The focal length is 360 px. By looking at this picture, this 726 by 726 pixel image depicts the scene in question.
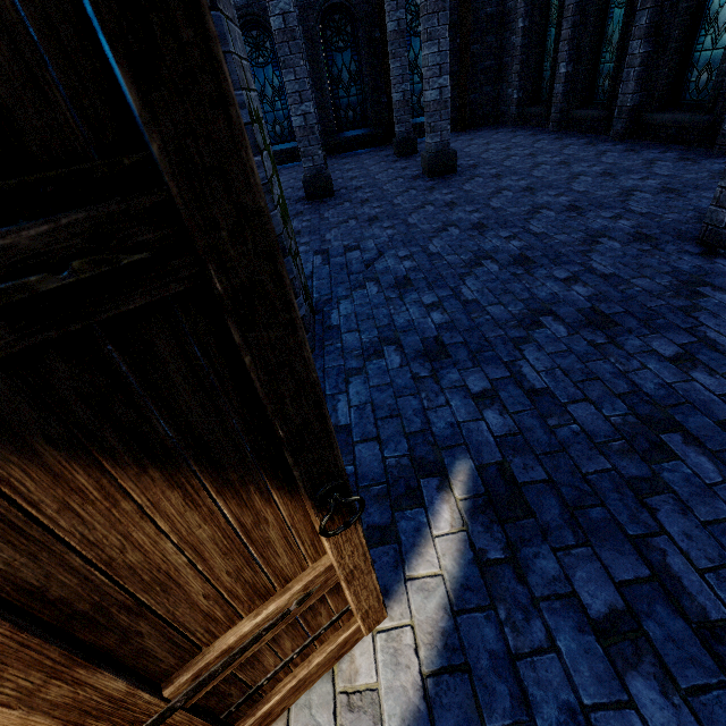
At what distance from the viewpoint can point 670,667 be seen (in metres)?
1.42

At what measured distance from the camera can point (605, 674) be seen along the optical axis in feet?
4.69

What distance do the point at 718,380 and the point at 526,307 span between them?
1.53 m

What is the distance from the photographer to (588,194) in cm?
610

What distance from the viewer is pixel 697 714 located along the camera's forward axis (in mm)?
1310

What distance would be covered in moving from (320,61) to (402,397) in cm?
1540

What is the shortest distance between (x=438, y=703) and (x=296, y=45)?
988 cm

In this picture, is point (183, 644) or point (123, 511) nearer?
point (123, 511)

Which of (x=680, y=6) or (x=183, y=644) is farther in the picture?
(x=680, y=6)

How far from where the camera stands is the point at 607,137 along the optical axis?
9500 millimetres

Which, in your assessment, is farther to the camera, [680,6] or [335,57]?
[335,57]

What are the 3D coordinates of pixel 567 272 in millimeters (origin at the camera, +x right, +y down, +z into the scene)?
(2289, -1008, 4059)

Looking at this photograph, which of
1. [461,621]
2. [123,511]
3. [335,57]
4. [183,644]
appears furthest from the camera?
[335,57]

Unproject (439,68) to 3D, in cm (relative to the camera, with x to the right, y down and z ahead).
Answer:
(164, -630, 777)

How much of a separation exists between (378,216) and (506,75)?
11719 mm

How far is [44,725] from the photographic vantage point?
1075mm

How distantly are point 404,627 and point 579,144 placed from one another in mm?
11644

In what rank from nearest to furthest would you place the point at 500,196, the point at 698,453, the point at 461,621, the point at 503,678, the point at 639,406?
the point at 503,678 < the point at 461,621 < the point at 698,453 < the point at 639,406 < the point at 500,196

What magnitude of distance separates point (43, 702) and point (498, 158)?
37.8 ft

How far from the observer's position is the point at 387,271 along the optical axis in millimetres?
4848

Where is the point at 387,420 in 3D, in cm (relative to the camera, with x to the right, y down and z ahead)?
(18, 43, 270)

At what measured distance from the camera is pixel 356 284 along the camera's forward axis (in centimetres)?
468

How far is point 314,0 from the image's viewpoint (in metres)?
12.5
